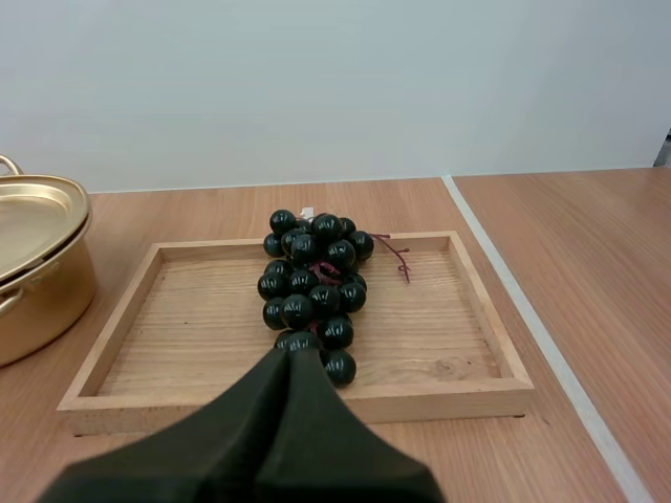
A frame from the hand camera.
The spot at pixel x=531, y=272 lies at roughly 335 millimetres from the camera.
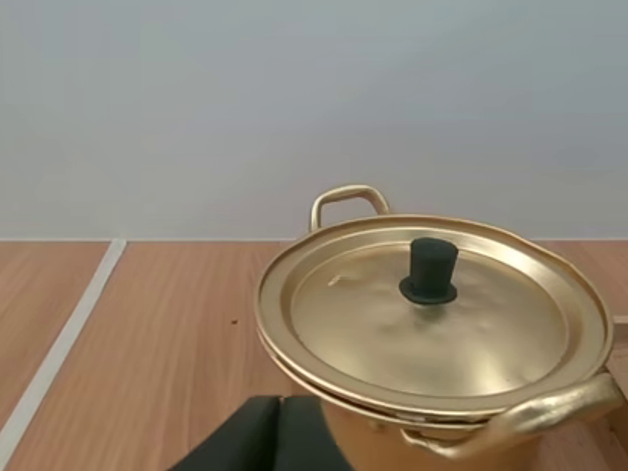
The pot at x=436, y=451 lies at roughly 223 millimetres from the camera.
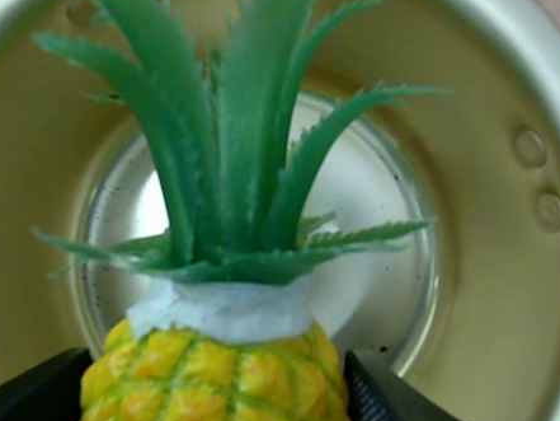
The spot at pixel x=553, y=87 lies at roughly 98 millimetres from the camera.
